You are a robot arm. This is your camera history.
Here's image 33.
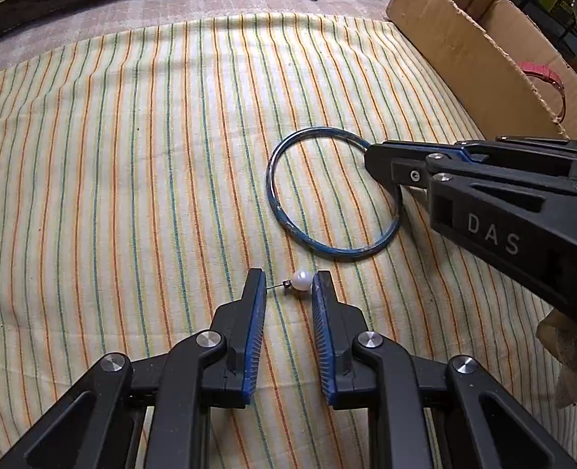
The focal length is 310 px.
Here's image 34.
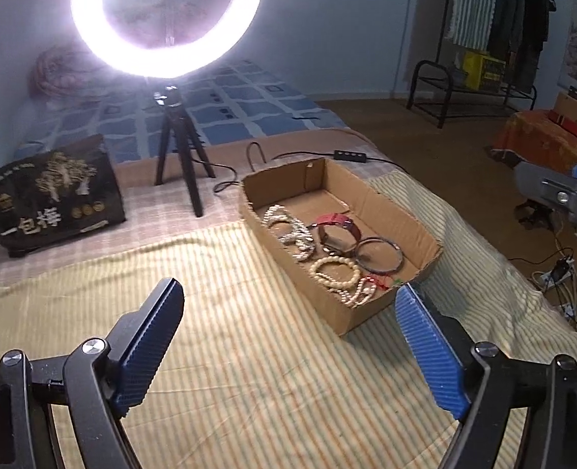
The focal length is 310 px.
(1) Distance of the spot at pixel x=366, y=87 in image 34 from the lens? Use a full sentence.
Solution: The z-distance from the camera to the spot at pixel x=366, y=87 in image 34 is 2005 mm.
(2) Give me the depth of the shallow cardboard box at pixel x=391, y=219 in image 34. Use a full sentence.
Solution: The depth of the shallow cardboard box at pixel x=391, y=219 in image 34 is 436 mm.
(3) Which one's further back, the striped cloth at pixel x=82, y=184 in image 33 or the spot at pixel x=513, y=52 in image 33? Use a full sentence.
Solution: Of the striped cloth at pixel x=82, y=184 in image 33 and the spot at pixel x=513, y=52 in image 33, the more remote from the camera is the spot at pixel x=513, y=52 in image 33.
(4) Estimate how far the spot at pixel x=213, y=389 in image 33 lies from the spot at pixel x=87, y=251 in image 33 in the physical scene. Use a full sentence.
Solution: distance from the spot at pixel x=87, y=251 in image 33 to the spot at pixel x=213, y=389 in image 33 is roughly 88 mm
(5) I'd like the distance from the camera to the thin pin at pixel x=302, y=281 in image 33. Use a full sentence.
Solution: The distance from the camera to the thin pin at pixel x=302, y=281 in image 33 is 128 mm.
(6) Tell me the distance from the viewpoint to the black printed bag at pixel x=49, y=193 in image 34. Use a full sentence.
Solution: Seen from the camera, the black printed bag at pixel x=49, y=193 in image 34 lies at a depth of 363 mm.
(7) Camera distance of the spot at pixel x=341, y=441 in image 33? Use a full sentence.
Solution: The depth of the spot at pixel x=341, y=441 in image 33 is 112 mm.
